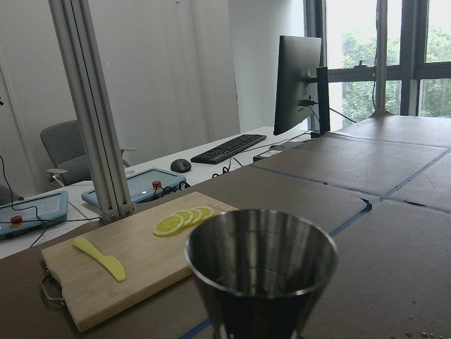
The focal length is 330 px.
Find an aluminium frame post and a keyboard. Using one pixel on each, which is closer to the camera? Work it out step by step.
Aluminium frame post: at (71, 14), depth: about 57.4 cm
Keyboard: at (243, 141), depth: about 157.9 cm
Compare the depths: 57.4 < 157.9
Closer to the camera: aluminium frame post
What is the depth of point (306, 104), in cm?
130.1
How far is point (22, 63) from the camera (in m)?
2.147
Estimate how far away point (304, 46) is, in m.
1.185
